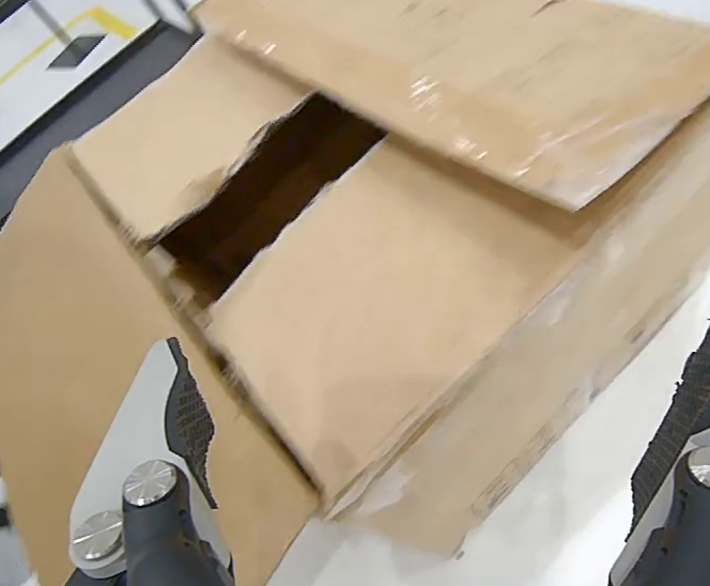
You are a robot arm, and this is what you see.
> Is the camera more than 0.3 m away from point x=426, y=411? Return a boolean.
false
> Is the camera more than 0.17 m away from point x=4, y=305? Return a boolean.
true
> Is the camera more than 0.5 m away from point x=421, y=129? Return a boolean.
false
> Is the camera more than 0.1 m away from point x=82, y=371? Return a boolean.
true
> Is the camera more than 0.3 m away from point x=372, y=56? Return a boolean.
false
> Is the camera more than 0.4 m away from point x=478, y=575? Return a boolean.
false
